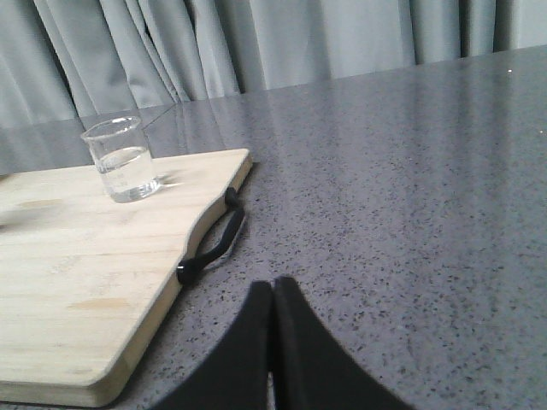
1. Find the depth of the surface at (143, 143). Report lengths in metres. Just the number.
0.344
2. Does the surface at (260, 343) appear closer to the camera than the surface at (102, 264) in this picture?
Yep
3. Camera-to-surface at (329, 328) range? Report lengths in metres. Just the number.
0.209
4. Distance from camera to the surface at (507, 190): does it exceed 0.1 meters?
Yep
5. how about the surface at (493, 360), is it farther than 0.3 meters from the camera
Nope
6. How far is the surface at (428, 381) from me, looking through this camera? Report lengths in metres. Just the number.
0.174
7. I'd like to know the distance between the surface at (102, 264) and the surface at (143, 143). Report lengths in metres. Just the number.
0.114
